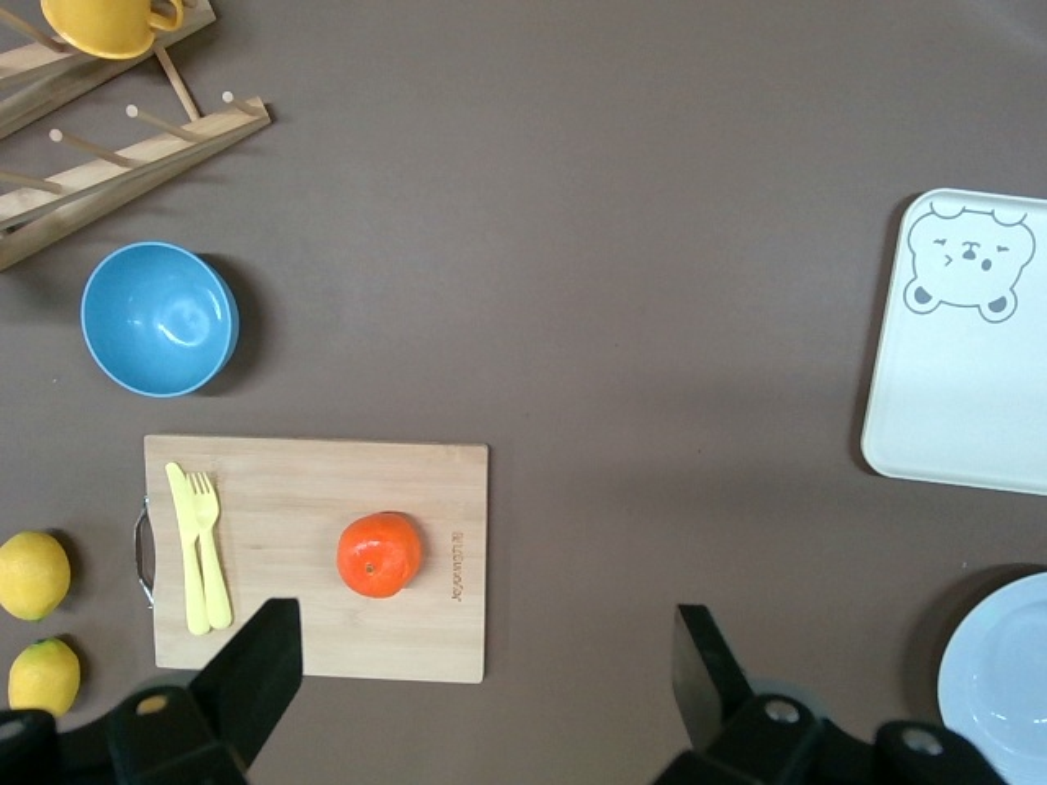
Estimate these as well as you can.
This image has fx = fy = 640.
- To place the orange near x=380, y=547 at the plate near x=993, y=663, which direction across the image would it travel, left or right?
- Right
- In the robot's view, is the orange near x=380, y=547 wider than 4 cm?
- Yes
